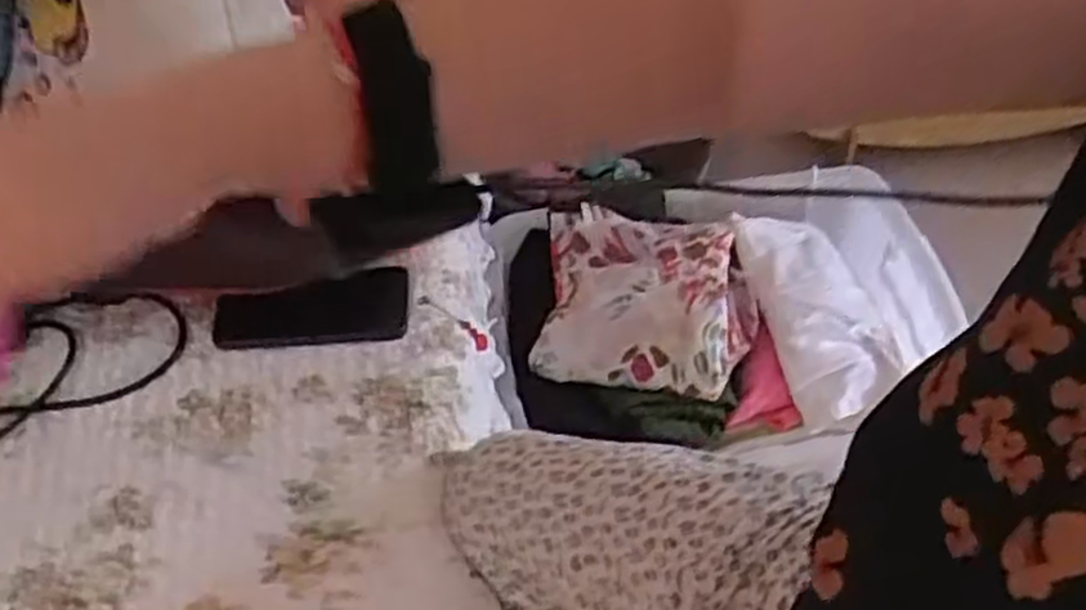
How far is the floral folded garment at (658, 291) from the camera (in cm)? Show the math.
Edge pixels: (554, 291), (758, 317)
Physical size ≈ 21.0 cm
Apparent size = sqrt((758 - 554)^2 + (317 - 291)^2) = 206 px
Focal length ≈ 950 px
Distance = focal length * physical size / apparent size = 950 * 21.0 / 206 = 96.8 cm
